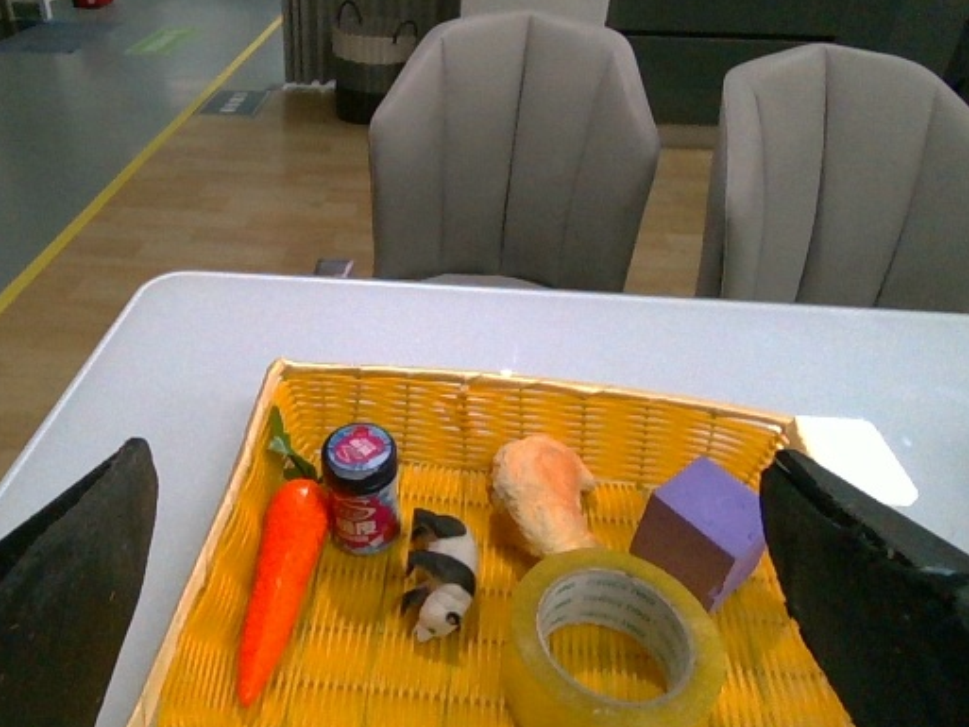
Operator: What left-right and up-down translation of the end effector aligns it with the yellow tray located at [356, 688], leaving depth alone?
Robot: Left 0.9 in, down 12.4 in.
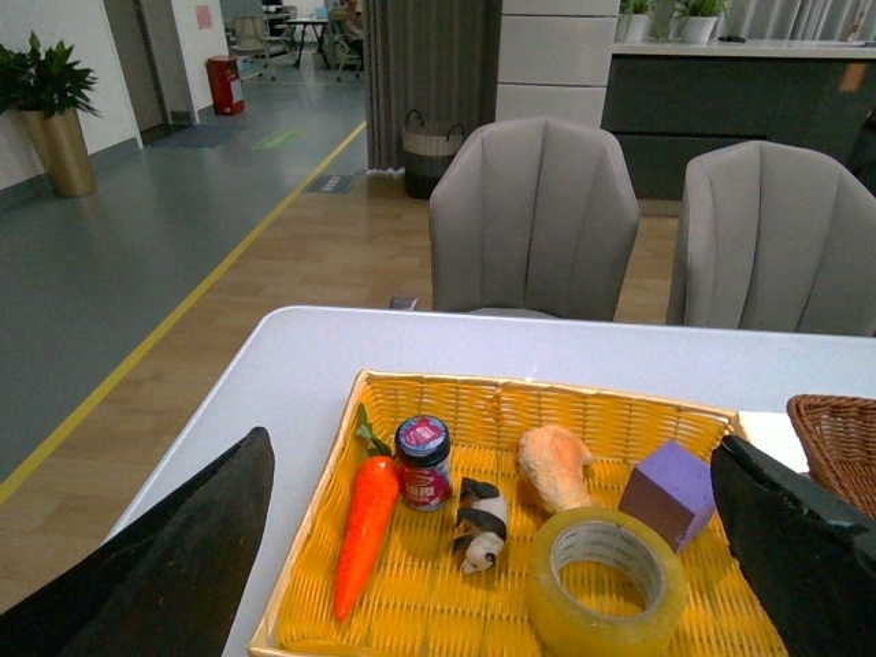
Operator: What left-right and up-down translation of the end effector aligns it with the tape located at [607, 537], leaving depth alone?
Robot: Right 4.9 in, down 11.0 in.
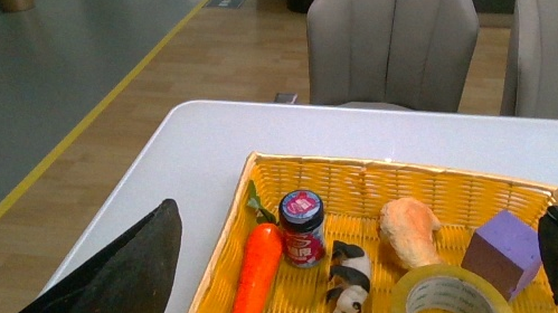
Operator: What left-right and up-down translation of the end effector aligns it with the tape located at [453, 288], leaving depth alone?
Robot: Right 4.9 in, down 11.0 in.
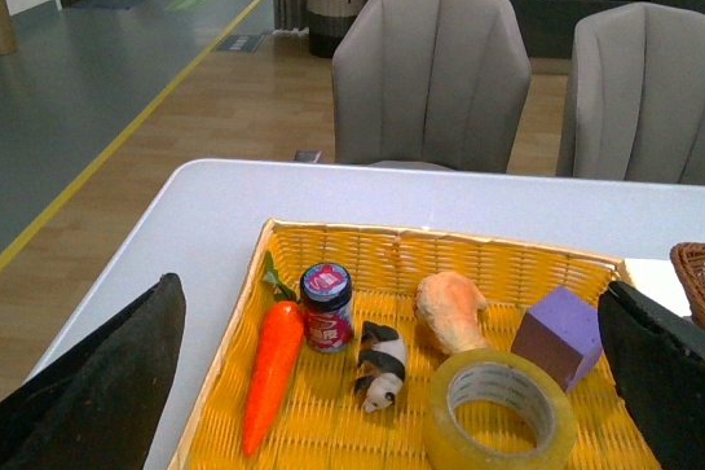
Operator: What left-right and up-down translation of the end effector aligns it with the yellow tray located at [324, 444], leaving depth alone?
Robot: Left 0.8 in, down 12.4 in.
